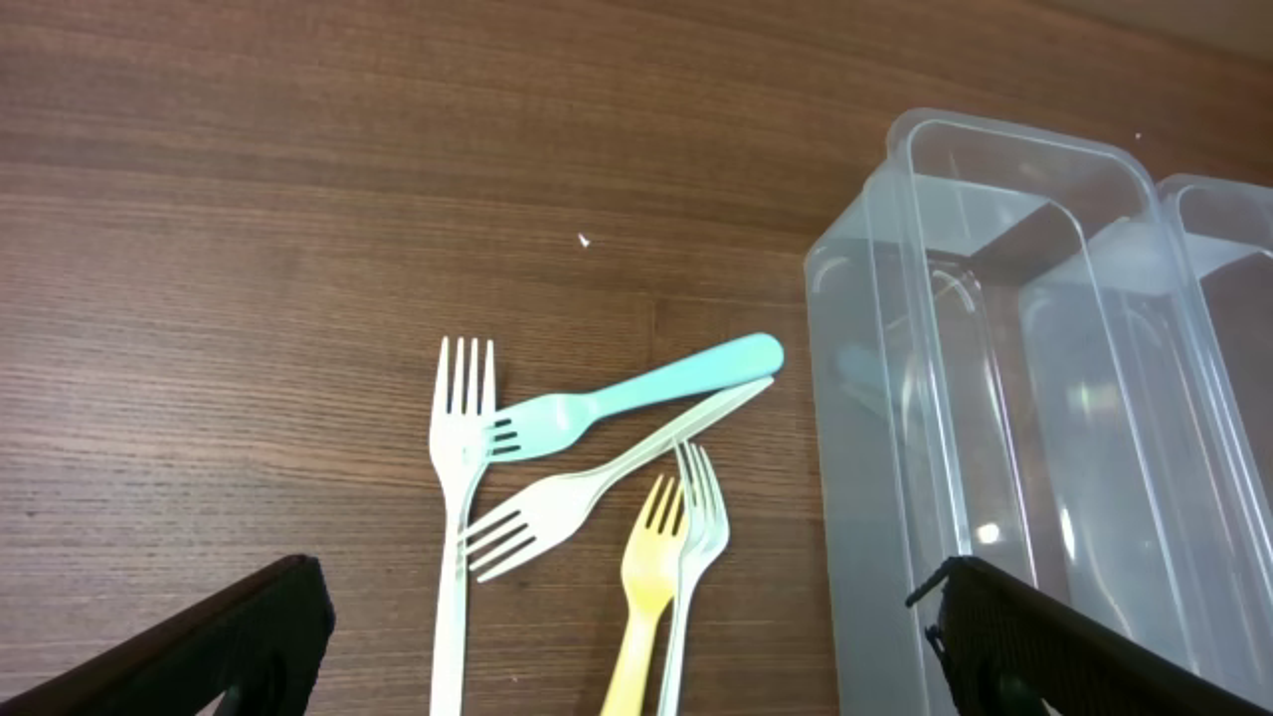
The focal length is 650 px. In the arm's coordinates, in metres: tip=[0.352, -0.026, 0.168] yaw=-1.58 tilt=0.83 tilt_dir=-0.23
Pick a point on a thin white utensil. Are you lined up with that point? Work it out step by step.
Thin white utensil: pixel (538, 518)
Spot straight below the gripper: (526, 590)
Gap right in the picture: about 0.003 m
Gap up in the picture: about 0.029 m
Picture right, in the arm's axes = (cos(yaw), sin(yaw)) = (cos(-1.58), sin(-1.58)) = (-0.009, -1.000)
Picture up, in the arm's axes = (-sin(yaw), cos(yaw)) = (1.000, -0.009)
Move = gap right * picture right + gap up * picture up = 0.003 * (-0.009, -1.000) + 0.029 * (1.000, -0.009) = (0.029, -0.003) m
Target = tip + move = (0.352, -0.026) + (0.029, -0.003) = (0.381, -0.029) m
Distance to move = sqrt(0.029^2 + (-0.003)^2) = 0.029 m
Lined up (within 0.02 m)? 0.029 >= 0.02, so no
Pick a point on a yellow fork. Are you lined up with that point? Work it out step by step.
Yellow fork: pixel (651, 555)
Spot straight below the gripper: (526, 590)
Gap right in the picture: about 0.052 m
Gap up in the picture: about 0.014 m
Picture right, in the arm's axes = (cos(yaw), sin(yaw)) = (cos(-1.58), sin(-1.58)) = (-0.009, -1.000)
Picture up, in the arm's axes = (-sin(yaw), cos(yaw)) = (1.000, -0.009)
Move = gap right * picture right + gap up * picture up = 0.052 * (-0.009, -1.000) + 0.014 * (1.000, -0.009) = (0.014, -0.052) m
Target = tip + move = (0.352, -0.026) + (0.014, -0.052) = (0.366, -0.078) m
Distance to move = sqrt(0.014^2 + (-0.052)^2) = 0.054 m
Lined up (within 0.02 m)? 0.054 >= 0.02, so no
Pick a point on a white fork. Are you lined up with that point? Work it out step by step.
White fork: pixel (458, 440)
Spot straight below the gripper: (526, 590)
Gap right in the picture: about -0.033 m
Gap up in the picture: about 0.060 m
Picture right, in the arm's axes = (cos(yaw), sin(yaw)) = (cos(-1.58), sin(-1.58)) = (-0.009, -1.000)
Picture up, in the arm's axes = (-sin(yaw), cos(yaw)) = (1.000, -0.009)
Move = gap right * picture right + gap up * picture up = -0.033 * (-0.009, -1.000) + 0.060 * (1.000, -0.009) = (0.060, 0.032) m
Target = tip + move = (0.352, -0.026) + (0.060, 0.032) = (0.412, 0.006) m
Distance to move = sqrt(0.060^2 + 0.032^2) = 0.068 m
Lined up (within 0.02 m)? 0.068 >= 0.02, so no
